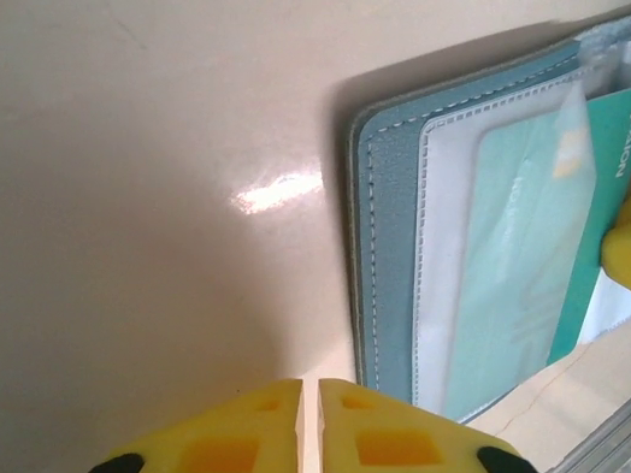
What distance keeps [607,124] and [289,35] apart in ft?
0.269

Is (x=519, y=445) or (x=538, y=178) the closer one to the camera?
(x=538, y=178)

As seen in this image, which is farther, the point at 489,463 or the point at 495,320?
the point at 495,320

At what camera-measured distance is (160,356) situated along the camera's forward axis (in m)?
0.079

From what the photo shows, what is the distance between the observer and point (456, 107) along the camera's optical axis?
0.085 meters

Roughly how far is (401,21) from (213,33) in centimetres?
3.3

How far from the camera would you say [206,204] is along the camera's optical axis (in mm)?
72

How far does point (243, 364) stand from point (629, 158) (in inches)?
4.20

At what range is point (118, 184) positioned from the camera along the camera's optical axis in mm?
63

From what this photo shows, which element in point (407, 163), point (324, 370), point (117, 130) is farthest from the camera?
point (324, 370)

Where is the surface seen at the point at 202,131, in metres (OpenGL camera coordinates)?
(-0.016, 0.015, -0.067)

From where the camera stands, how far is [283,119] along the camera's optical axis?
0.240 feet

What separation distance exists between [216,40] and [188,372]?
0.056 meters

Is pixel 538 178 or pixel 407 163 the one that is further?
pixel 538 178

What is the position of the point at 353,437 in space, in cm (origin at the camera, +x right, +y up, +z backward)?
(0.5, -2.9, -6.8)

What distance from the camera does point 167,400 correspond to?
84 millimetres

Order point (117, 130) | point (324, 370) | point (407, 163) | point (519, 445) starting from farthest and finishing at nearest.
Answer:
point (519, 445)
point (324, 370)
point (407, 163)
point (117, 130)

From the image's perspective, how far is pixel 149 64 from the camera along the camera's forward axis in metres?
0.059

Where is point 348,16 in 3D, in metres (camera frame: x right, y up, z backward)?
(0.005, 0.034, -0.072)

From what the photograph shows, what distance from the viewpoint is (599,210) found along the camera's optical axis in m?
0.124

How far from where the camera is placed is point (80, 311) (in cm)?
6.8

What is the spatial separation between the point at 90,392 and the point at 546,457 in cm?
22.1

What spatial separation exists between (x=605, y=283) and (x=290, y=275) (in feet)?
0.369
